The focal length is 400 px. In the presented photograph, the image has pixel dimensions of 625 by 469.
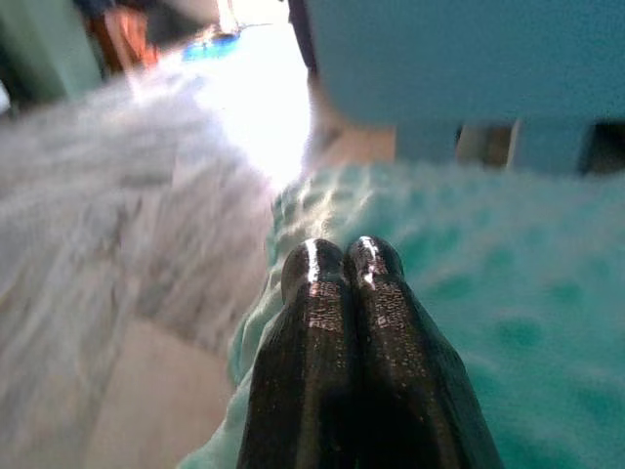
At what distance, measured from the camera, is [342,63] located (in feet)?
0.944

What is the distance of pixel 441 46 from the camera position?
0.275 metres

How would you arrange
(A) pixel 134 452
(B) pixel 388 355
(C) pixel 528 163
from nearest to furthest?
(B) pixel 388 355, (C) pixel 528 163, (A) pixel 134 452

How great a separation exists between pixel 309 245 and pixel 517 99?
0.862ft

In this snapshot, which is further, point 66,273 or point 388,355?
point 66,273

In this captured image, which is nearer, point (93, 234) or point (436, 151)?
point (436, 151)

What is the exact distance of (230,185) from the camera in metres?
1.154

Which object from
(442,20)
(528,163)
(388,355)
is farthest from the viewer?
(528,163)

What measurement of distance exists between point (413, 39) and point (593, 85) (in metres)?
0.131

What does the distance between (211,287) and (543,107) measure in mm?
714

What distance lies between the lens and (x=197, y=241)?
0.965 m

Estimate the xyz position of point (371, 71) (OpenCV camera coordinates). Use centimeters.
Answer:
(3.9, -12.2, 28.8)

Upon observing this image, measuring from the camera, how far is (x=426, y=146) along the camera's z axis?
310 millimetres

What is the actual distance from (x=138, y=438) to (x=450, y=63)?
0.675m

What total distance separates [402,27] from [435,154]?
9.6 cm

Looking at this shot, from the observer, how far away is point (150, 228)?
1025mm

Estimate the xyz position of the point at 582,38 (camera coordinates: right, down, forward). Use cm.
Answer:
(17.8, -13.5, 26.4)

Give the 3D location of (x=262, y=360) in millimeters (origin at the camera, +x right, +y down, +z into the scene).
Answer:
(-9, 20, 66)

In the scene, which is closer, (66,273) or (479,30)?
(479,30)

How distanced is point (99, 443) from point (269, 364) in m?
0.723

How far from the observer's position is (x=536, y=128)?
298 millimetres

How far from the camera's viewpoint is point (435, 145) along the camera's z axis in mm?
310

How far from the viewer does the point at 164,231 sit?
1012 mm
